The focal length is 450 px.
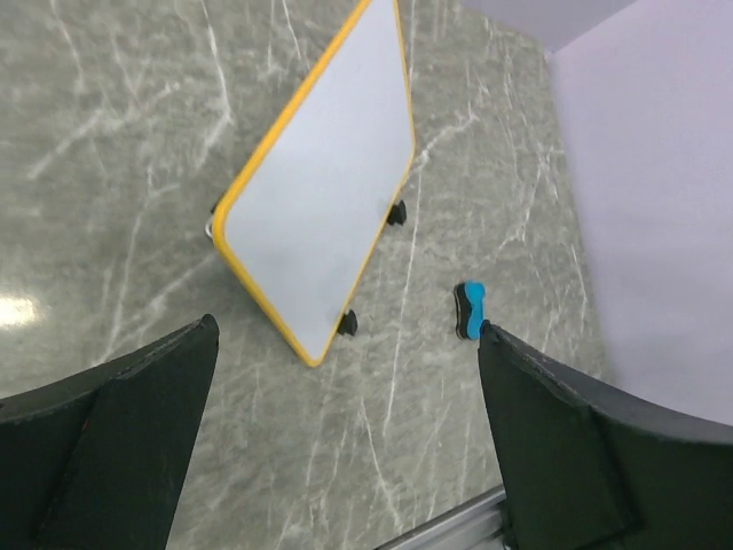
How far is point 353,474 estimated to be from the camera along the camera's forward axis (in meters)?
0.446

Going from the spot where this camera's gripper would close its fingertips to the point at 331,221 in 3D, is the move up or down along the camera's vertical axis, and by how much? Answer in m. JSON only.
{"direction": "up", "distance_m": 0.065}

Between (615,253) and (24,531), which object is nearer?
(24,531)

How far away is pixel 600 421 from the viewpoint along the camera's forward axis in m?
0.076

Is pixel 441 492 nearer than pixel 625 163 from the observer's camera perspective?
Yes

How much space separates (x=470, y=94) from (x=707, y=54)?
0.369 metres

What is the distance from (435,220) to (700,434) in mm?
526

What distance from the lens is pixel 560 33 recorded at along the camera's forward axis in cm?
82.3

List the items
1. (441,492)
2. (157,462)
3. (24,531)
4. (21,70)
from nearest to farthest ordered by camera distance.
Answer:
1. (24,531)
2. (157,462)
3. (21,70)
4. (441,492)

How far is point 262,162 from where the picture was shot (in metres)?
0.276

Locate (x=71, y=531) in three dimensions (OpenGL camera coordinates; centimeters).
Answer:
(-5.2, -4.5, -7.8)

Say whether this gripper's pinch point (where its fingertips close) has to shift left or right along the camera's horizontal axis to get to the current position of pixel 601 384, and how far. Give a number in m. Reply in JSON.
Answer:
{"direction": "right", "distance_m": 0.057}

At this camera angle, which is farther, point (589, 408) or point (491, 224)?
point (491, 224)

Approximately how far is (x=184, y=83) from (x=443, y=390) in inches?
16.85

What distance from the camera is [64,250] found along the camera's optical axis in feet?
1.101

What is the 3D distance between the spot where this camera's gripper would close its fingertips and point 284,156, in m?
0.183

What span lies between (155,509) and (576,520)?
9.2cm

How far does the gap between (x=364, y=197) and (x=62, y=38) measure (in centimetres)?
28.1

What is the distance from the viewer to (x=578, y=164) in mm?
831

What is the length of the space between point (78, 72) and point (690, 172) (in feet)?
2.698

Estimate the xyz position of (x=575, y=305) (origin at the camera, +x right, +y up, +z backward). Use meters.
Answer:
(0.351, -0.046, -0.744)

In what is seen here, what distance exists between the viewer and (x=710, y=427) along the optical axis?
7.3 centimetres

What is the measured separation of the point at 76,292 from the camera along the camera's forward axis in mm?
335

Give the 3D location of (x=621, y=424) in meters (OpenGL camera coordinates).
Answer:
(0.041, -0.024, -0.072)

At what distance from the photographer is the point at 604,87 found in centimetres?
80.1

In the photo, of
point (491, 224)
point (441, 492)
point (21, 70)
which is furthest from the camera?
point (491, 224)

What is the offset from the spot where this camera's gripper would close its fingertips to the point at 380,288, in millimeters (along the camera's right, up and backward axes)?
(24, 6, -359)
